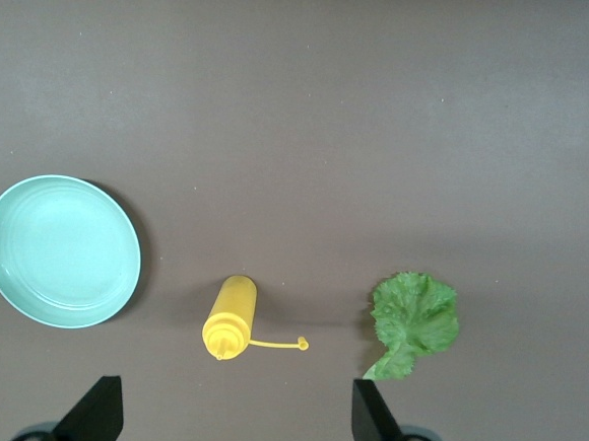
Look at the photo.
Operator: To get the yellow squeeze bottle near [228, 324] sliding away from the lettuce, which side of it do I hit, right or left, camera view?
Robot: right
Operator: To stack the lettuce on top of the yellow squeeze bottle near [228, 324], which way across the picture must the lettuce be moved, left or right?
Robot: left
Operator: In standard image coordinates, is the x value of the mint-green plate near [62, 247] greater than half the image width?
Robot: no
